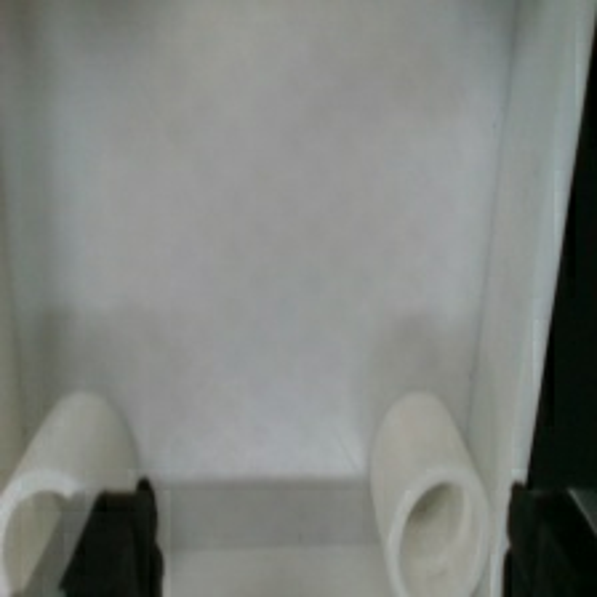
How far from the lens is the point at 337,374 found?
5.81 inches

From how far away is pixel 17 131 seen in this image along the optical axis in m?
0.12

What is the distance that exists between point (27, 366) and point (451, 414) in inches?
5.64

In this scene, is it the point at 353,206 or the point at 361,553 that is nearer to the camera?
the point at 353,206

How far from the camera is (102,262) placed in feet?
0.43

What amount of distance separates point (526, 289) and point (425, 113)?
4.3cm

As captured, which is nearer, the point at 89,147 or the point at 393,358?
the point at 89,147

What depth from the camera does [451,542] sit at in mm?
143

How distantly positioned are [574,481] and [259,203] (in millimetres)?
140

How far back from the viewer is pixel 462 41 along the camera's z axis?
13.1 centimetres

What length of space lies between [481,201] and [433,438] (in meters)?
0.05

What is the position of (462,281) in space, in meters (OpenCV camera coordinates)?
(0.055, -0.002, 0.145)

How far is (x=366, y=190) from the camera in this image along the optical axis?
0.14 meters

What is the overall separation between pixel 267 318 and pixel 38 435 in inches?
2.81

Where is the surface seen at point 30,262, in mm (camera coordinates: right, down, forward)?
(-84, -5, 130)

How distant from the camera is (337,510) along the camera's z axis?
0.514ft

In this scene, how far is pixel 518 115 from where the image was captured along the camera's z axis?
133 mm

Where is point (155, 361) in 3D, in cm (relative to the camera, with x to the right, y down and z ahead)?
(-4.9, 1.3, 14.0)

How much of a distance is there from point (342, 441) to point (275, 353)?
31 millimetres

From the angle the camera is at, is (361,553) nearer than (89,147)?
No

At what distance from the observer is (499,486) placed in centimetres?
14.0
